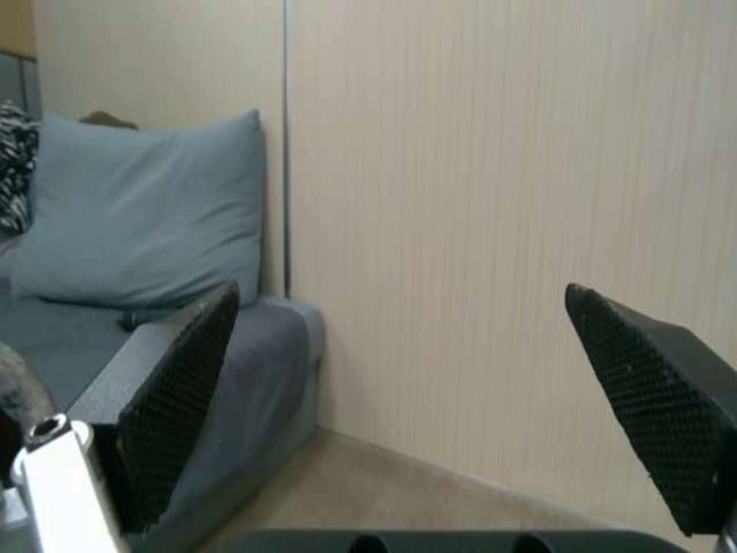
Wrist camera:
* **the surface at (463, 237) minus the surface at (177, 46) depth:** -296 mm.
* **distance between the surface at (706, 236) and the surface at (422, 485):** 660 mm.
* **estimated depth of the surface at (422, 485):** 869 mm.
